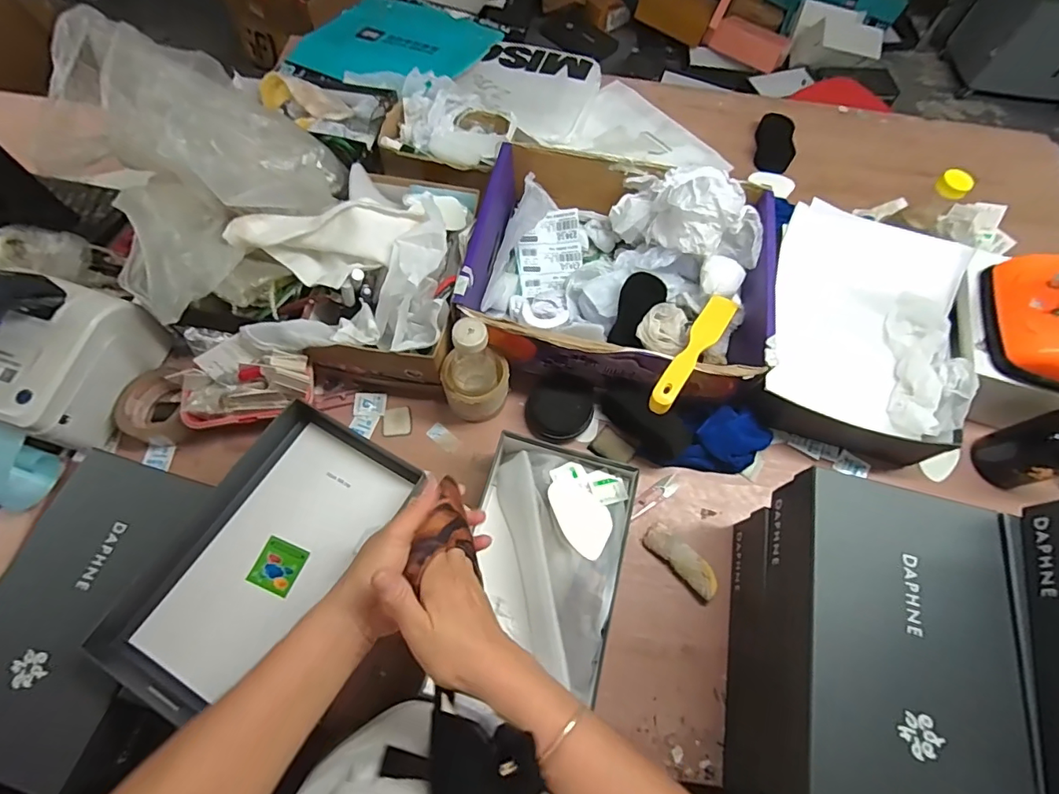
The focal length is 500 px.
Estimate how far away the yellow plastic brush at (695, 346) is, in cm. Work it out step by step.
Edge pixels: (728, 298), (651, 411)
Physical size across the line of sight ≈ 17.4 cm
Apparent size = √((728 − 651)² + (411 − 298)²) = 137 px
Depth = focal length × physical size / apparent size = 500 × 17.4 / 137 = 63.5 cm
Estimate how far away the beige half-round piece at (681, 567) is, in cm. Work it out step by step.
Edge pixels: (647, 528), (716, 593)
Physical size across the line of sight ≈ 12.1 cm
Apparent size = √((716 − 647)² + (593 − 528)²) = 95 px
Depth = focal length × physical size / apparent size = 500 × 12.1 / 95 = 63.7 cm
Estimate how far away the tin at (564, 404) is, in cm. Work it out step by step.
Edge pixels: (559, 373), (559, 444)
Physical size across the line of sight ≈ 10.1 cm
Apparent size = 444 − 373 = 71 px
Depth = focal length × physical size / apparent size = 500 × 10.1 / 71 = 71.1 cm
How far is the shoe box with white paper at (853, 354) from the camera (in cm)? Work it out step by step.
Edge pixels: (896, 227), (851, 453)
Physical size across the line of sight ≈ 33.9 cm
Apparent size = √((896 − 851)² + (453 − 227)²) = 230 px
Depth = focal length × physical size / apparent size = 500 × 33.9 / 230 = 73.7 cm
